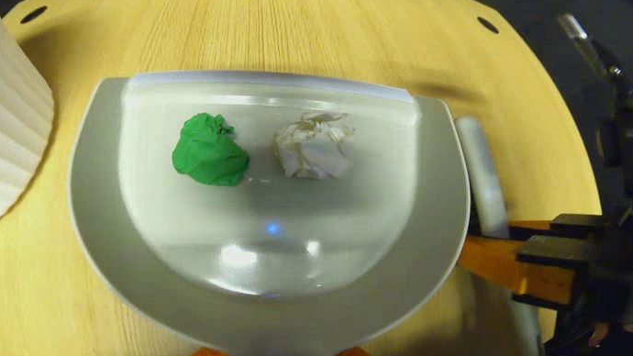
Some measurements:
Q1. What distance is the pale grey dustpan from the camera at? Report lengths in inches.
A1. 5.8in.

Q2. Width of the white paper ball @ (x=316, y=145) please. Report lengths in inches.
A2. 1.8in.

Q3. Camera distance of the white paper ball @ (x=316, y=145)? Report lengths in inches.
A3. 6.5in.

